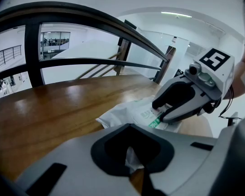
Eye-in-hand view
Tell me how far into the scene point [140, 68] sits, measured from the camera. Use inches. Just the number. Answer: 141.4
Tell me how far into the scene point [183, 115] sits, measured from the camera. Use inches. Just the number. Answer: 3.5
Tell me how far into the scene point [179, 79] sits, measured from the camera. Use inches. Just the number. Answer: 5.1
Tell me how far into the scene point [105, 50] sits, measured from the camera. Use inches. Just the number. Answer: 64.3
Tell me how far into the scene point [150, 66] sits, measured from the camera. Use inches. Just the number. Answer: 30.3
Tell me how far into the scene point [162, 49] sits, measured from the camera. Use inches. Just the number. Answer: 94.7
